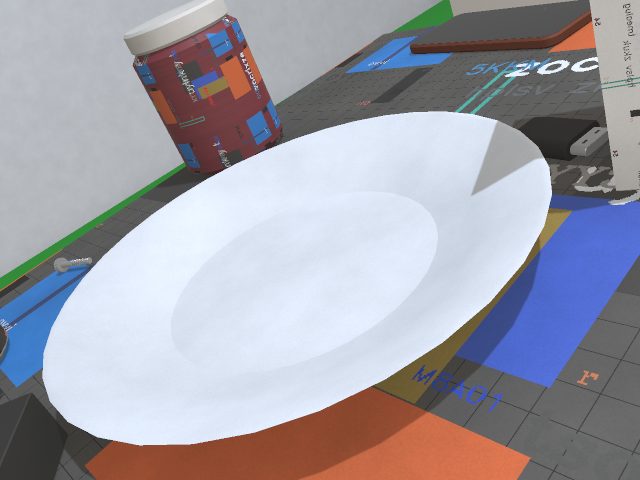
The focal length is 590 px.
What's the spatial distance between the plug at (565, 136) and the plate at (297, 278), in metres?
0.138 metres
Distance from camera to the surface at (347, 350): does it exceed 0.5 metres?
no
The jar at (205, 85) is how far from the surface at (347, 350), in metres?
0.250 metres
If you measured from the camera, would the surface at (70, 398) or the plate at (297, 278) be closer?
the surface at (70, 398)
